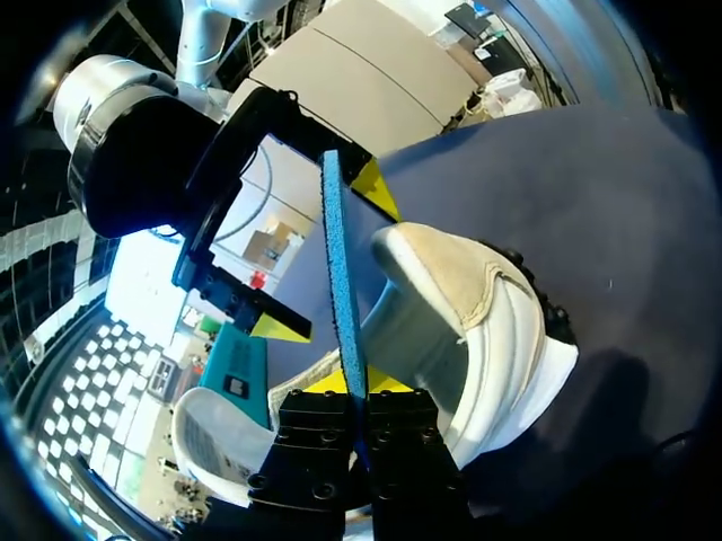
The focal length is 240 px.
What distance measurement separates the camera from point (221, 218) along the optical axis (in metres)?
0.130

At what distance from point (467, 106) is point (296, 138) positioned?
282.4 centimetres

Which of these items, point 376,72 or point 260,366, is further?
point 376,72

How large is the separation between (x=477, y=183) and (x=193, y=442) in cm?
32.7

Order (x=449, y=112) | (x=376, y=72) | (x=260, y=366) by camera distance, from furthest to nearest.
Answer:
1. (x=449, y=112)
2. (x=376, y=72)
3. (x=260, y=366)

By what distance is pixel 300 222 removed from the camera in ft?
6.975

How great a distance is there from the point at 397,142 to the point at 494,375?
92.69 inches

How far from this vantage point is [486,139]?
10.09 inches

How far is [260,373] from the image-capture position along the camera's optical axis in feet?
1.624

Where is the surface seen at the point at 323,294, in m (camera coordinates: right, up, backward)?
(-0.069, -0.036, -0.456)

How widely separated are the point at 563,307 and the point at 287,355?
1.535ft

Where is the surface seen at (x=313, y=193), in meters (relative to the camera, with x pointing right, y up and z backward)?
(-0.415, 0.746, -2.028)

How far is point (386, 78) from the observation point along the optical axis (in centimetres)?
167.7

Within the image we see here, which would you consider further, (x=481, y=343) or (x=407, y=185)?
(x=407, y=185)

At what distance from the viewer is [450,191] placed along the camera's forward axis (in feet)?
0.906

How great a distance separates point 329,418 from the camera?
6.4 centimetres

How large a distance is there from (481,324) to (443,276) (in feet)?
0.058

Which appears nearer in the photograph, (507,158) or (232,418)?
(232,418)

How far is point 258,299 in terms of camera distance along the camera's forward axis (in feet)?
0.441

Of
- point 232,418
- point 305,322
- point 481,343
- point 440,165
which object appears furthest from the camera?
point 440,165

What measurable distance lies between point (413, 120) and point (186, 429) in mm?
2528

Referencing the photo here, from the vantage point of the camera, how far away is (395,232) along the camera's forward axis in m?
0.078

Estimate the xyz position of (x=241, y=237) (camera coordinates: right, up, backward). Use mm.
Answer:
(-1001, 333, -1847)
